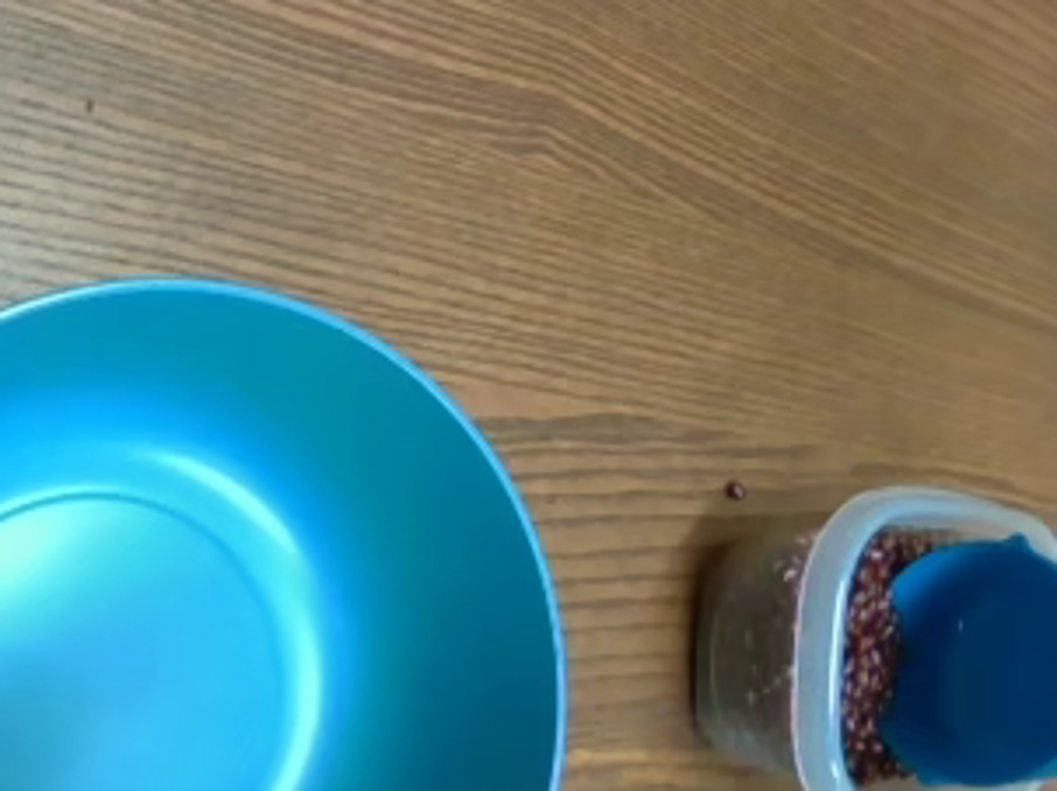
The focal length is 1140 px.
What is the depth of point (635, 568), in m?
0.412
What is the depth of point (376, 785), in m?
0.280
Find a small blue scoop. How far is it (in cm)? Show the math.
Position in the image: (1020, 666)
Edges: (1013, 540), (1031, 777)
Apparent size = √((1031 − 1013)² + (777 − 540)²) = 238 px
Actual size ≈ 8.3 cm
Depth = focal length × actual size / apparent size = 1140 × 8.3 / 238 = 39.8 cm
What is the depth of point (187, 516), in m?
0.267
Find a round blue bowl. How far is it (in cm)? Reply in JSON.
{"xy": [117, 708], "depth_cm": 26.3}
